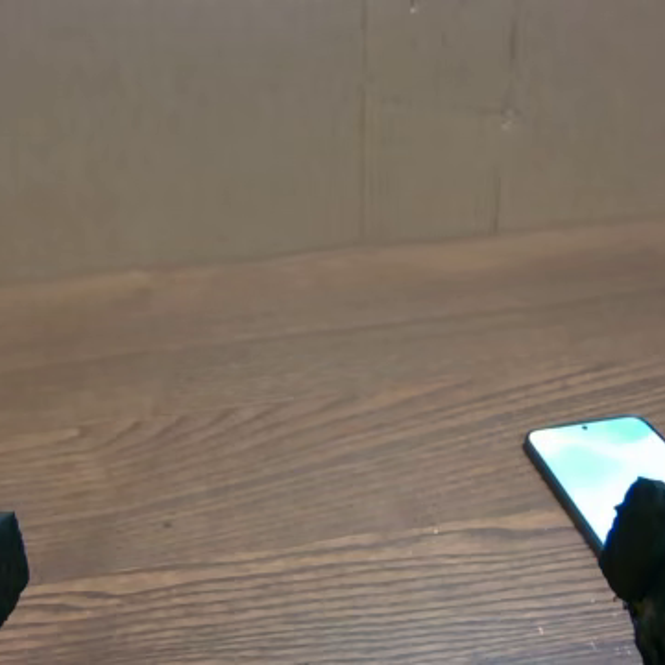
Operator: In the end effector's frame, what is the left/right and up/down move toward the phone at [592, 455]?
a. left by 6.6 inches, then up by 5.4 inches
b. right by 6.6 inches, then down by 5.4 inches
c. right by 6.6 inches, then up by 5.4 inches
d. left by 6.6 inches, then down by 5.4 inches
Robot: b
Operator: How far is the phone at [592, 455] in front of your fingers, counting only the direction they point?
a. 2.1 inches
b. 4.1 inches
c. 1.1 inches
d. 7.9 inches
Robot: d
